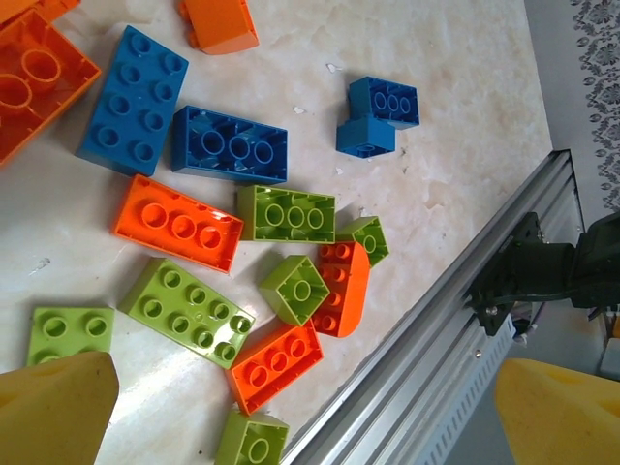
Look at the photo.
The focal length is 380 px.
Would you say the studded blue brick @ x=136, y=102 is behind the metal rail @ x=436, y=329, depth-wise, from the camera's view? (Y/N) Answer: N
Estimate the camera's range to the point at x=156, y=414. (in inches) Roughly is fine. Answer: The depth is 8 in.
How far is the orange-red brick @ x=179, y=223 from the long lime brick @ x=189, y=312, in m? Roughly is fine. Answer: Best guess: 0.05 m.
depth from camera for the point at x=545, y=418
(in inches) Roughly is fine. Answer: Looks like 3 in.
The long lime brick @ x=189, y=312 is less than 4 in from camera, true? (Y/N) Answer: N
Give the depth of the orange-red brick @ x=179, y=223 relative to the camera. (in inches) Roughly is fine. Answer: Roughly 8 in from the viewpoint.
